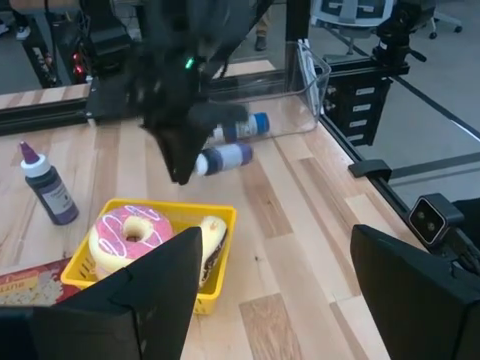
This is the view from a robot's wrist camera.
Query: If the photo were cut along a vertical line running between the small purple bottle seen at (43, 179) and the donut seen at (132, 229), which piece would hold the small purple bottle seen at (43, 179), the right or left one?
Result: left
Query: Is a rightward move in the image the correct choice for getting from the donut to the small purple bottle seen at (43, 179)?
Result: no
